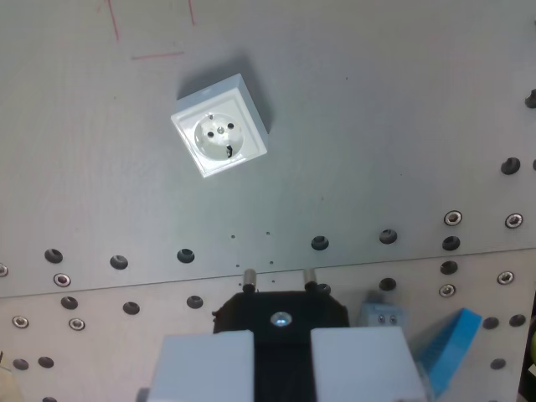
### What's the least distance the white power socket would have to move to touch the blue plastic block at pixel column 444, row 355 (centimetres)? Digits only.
30

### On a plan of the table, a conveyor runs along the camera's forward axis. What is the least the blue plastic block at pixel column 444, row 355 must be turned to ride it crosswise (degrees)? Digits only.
58

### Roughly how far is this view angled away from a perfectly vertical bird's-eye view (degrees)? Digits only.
27

